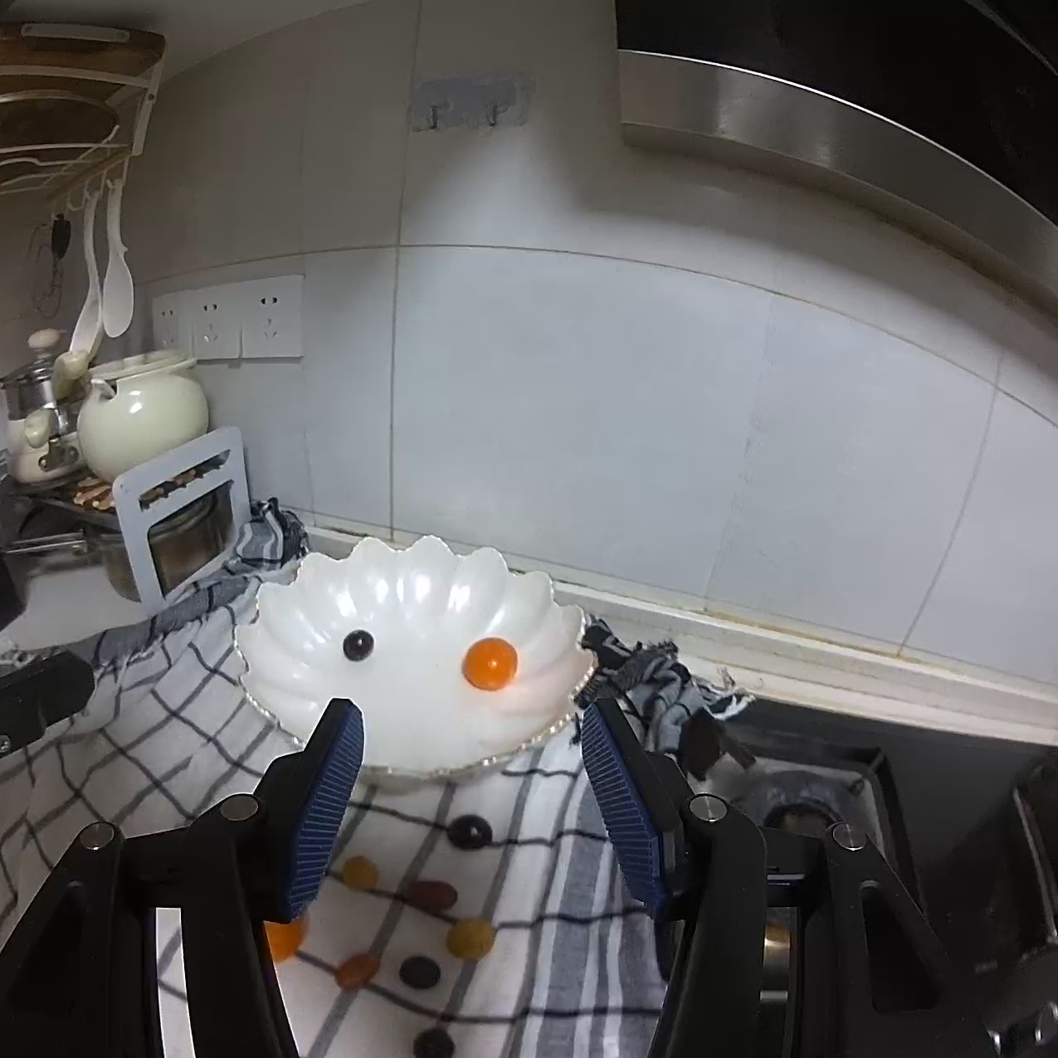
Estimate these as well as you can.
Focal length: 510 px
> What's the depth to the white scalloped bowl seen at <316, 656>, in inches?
17.1 in
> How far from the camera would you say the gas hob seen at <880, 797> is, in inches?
10.5 in
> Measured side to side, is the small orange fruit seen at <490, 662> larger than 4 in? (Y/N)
N
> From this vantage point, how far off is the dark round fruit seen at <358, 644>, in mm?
438 mm
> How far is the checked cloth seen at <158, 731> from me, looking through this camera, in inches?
14.0 in
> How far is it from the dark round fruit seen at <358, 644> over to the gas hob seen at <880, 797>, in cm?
45.9 cm
